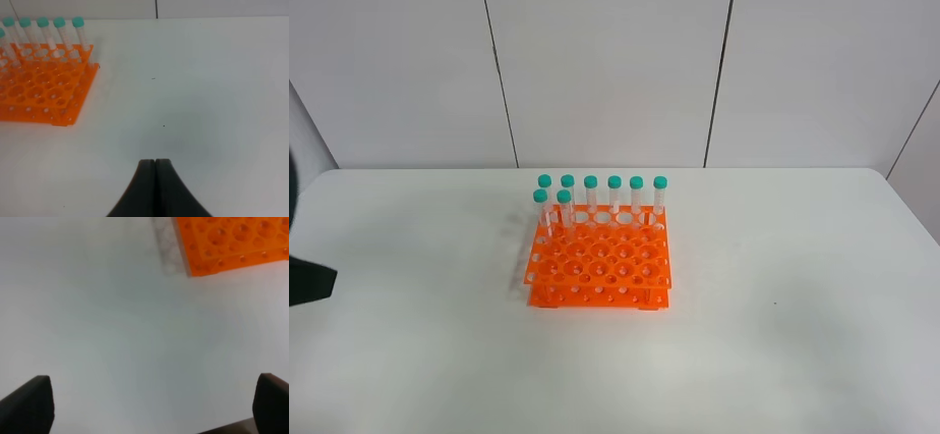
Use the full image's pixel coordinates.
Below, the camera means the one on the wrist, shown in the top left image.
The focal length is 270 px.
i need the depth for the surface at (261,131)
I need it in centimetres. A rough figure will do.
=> approximately 45 cm
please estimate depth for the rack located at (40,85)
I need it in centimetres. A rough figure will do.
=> approximately 48 cm
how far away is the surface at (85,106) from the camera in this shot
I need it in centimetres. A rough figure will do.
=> approximately 52 cm
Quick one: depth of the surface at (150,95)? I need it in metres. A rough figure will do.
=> approximately 0.53 m
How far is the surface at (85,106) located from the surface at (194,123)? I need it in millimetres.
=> approximately 206 mm
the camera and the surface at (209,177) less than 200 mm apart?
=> no
